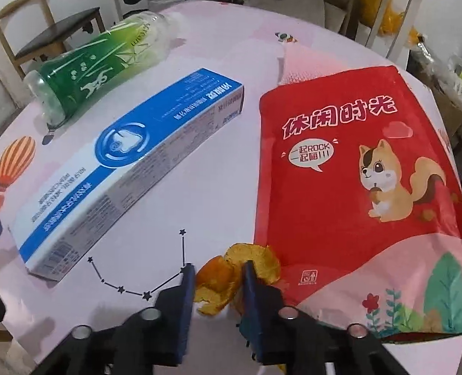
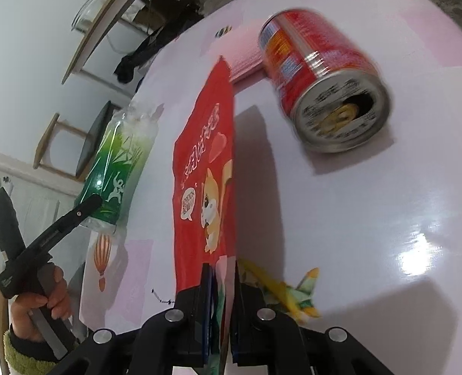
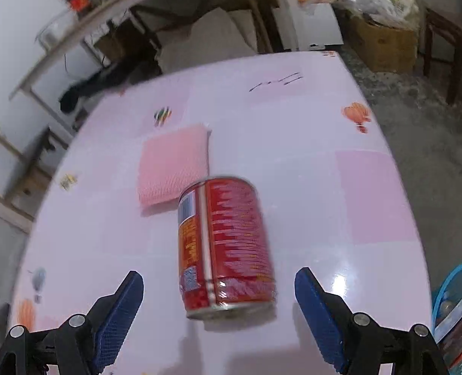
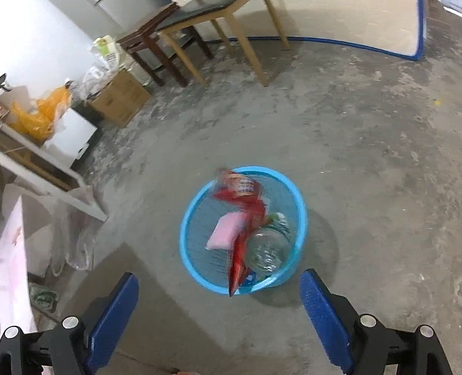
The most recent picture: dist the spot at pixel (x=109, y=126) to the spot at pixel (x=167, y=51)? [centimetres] Approximately 69.5 cm.
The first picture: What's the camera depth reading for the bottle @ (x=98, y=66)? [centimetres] Approximately 19.1 cm.
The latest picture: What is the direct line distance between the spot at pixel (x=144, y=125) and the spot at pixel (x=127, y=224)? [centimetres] That's roughly 59.8 cm.
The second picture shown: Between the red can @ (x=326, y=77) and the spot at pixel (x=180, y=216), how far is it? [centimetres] Estimated: 14.3 cm.
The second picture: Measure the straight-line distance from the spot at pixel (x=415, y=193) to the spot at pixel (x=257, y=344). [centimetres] Somewhere around 11.1 cm.
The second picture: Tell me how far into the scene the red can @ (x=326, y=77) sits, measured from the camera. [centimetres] Its depth is about 9.0 cm.
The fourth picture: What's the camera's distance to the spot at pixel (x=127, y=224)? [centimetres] The camera is 88.6 cm from the spot at pixel (x=127, y=224).
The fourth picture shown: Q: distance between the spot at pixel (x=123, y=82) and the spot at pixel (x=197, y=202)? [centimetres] Around 113.4 cm, point to point.
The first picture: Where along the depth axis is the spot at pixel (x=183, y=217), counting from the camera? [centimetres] That's 15.3 cm.
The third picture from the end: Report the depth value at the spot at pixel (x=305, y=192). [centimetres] The spot at pixel (x=305, y=192) sits about 14.4 cm away.
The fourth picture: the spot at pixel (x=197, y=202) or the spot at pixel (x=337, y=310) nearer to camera Should be the spot at pixel (x=337, y=310).
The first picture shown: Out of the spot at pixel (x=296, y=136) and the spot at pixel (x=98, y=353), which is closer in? The spot at pixel (x=98, y=353) is nearer.
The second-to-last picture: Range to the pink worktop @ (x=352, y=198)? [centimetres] 19.0 cm, roughly.
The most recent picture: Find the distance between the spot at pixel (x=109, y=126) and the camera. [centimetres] Close to 146.8 cm.
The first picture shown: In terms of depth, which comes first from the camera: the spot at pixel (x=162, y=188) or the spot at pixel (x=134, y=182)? The spot at pixel (x=134, y=182) is the nearer one.
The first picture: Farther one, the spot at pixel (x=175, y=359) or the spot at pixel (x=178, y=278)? The spot at pixel (x=178, y=278) is further away.
